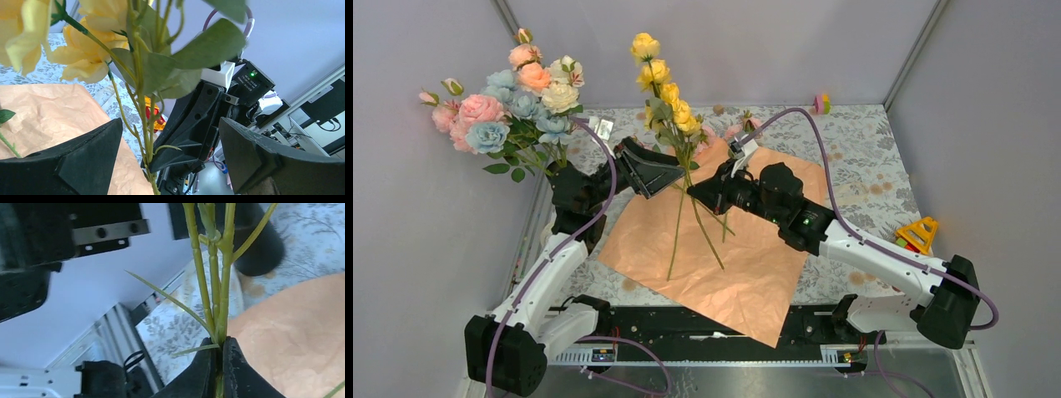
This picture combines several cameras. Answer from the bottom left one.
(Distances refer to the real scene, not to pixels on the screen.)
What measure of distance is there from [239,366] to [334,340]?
36.4 cm

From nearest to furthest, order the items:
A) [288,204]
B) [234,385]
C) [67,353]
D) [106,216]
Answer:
[234,385] → [106,216] → [288,204] → [67,353]

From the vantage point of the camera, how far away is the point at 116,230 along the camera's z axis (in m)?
0.190

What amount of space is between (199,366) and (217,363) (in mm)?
16

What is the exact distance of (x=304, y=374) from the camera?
0.405 m

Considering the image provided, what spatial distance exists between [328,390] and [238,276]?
27.5 centimetres

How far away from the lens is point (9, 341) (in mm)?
735

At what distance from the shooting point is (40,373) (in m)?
0.431

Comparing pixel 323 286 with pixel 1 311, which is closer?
pixel 1 311

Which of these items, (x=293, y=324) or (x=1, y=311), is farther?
(x=293, y=324)

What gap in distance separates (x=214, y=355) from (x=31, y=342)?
724 millimetres

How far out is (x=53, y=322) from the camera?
74.7 cm

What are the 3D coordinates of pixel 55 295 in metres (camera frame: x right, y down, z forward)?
(-0.245, -0.010, 0.712)

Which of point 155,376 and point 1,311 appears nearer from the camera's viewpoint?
point 1,311

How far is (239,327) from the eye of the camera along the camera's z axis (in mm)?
502

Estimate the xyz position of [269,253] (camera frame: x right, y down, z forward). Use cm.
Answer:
(16.7, -8.2, 52.3)

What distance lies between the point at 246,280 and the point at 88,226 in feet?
1.389

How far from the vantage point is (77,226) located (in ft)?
0.609

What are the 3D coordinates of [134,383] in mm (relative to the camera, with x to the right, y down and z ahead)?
(-66, 150, 582)

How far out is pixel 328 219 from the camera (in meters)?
0.530

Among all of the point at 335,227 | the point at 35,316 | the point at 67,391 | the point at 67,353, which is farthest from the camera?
the point at 67,353

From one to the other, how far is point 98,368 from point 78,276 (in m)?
0.295

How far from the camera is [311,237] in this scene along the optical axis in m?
0.532
